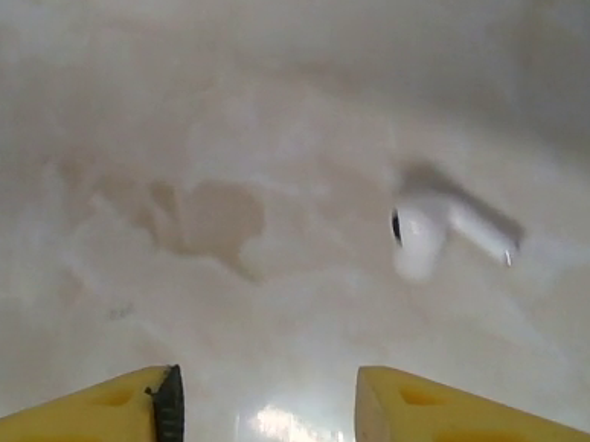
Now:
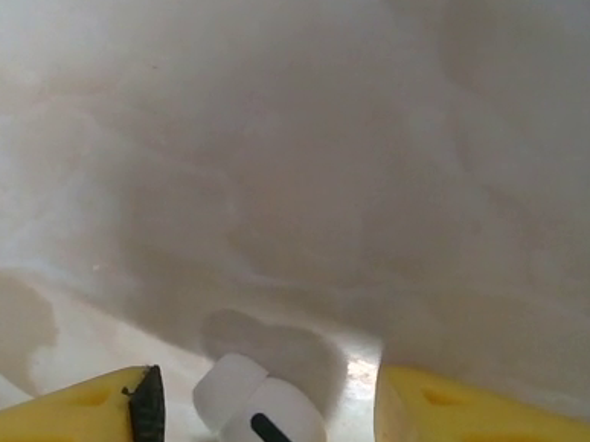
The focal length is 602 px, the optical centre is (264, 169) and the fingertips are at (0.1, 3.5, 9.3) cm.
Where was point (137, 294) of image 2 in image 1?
[327, 196]
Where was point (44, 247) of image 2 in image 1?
[267, 168]
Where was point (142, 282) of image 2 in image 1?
[331, 187]
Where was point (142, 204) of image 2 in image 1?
[336, 139]
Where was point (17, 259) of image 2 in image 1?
[247, 176]
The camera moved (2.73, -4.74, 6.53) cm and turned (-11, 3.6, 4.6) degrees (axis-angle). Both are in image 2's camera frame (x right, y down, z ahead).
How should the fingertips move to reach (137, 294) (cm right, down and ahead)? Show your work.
Same point in image 1: (327, 196)
Lens distortion: small
Corrected for the turn = (327, 196) rotated by (11, -3.6, -4.6) degrees = (287, 76)
Disparity in y = 76 − 294 = -218 px
Pixels from centre = 76 − 169 = -93 px
Depth = (focal length × move down − pixels from centre × move ahead) / disparity = (602 × (-4.74) − (-93) × 6.53) / (-218) = (-2853.48 − (-607.29)) / (-218) = -2246.19 / (-218) = 10.3 cm
Right of the camera = (x − centre x) × depth / focal length = (137 − 264) × 10.3 / 602 = -2.2 cm
Down from the camera = (y − centre y) × depth / focal length = (294 − 169) × 10.3 / 602 = 2.1 cm
Offset = (right, down, depth) − fingertips = (-2.2, 2.1, 10.3) − (0.1, 3.5, 9.3) = (-2.3, -1.4, 1.0) cm
Is that point where the fingertips would close? maybe
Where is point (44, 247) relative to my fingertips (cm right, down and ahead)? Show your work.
Same point in image 1: (267, 168)
Lens distortion: small
Corrected for the turn = (267, 168) rotated by (11, -3.6, -4.6) degrees = (224, 52)
Disparity in y = 52 − 247 = -195 px
Pixels from centre = 52 − 169 = -117 px
Depth = (focal length × move down − pixels from centre × move ahead) / disparity = (602 × (-4.74) − (-117) × 6.53) / (-195) = (-2853.48 − (-764.01)) / (-195) = -2089.47 / (-195) = 10.7 cm
Right of the camera = (x − centre x) × depth / focal length = (44 − 264) × 10.7 / 602 = -3.9 cm
Down from the camera = (y − centre y) × depth / focal length = (247 − 169) × 10.7 / 602 = 1.4 cm
Offset = (right, down, depth) − fingertips = (-3.9, 1.4, 10.7) − (0.1, 3.5, 9.3) = (-4.0, -2.1, 1.4) cm
Is that point where the fingertips would close? no
